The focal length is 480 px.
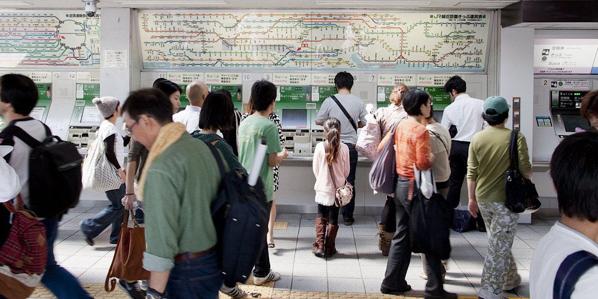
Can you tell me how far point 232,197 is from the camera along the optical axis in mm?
1872

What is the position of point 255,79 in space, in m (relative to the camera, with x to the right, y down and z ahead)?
(-0.57, -0.91, 6.17)

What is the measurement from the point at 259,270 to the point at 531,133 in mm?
3866

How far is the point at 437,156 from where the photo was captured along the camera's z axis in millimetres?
3684

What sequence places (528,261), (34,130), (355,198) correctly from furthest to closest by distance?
(355,198), (528,261), (34,130)

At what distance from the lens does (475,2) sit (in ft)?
18.3

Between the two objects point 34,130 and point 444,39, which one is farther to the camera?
point 444,39

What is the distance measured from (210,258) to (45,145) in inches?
50.4

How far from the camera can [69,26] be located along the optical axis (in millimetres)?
6387

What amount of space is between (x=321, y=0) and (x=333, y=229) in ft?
9.15

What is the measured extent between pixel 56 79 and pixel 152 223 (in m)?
5.42

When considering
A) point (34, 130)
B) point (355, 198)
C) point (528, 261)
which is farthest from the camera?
point (355, 198)

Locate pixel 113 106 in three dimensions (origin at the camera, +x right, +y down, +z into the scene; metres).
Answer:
(-1.69, -0.39, 4.38)

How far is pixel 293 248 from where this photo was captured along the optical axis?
4.76 meters

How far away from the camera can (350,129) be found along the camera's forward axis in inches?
214

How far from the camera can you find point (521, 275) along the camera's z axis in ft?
13.3

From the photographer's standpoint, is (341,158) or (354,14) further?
(354,14)

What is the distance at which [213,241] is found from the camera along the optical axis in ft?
6.30

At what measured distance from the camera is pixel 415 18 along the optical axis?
6117mm

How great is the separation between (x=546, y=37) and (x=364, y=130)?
9.03 feet

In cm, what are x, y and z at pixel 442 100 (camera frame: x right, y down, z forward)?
(184, -63, 614)

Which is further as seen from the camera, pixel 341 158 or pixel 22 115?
pixel 341 158

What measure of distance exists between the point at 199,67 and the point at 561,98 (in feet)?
15.4
